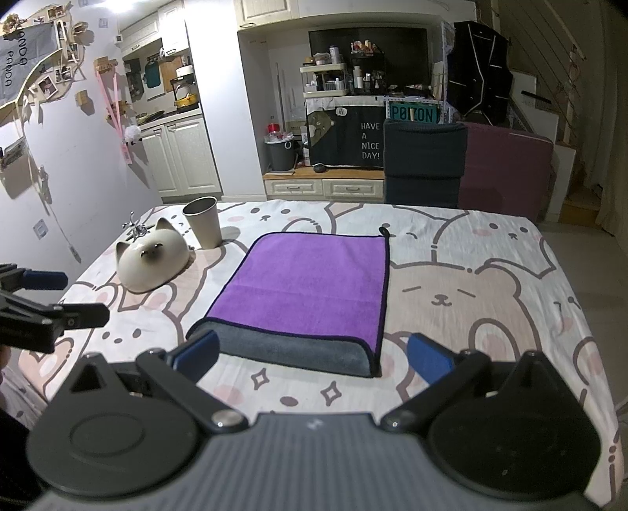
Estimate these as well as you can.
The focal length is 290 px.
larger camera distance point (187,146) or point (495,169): Point (187,146)
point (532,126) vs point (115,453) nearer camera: Point (115,453)
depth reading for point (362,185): 2.22 metres
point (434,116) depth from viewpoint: 1.76 metres
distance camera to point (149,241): 0.54 metres
